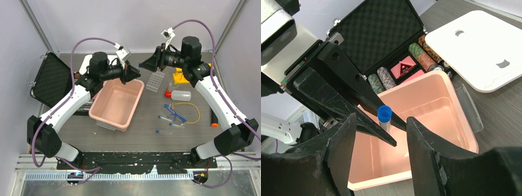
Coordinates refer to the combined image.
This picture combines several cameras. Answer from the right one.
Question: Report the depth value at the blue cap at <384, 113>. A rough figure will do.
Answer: 16 centimetres

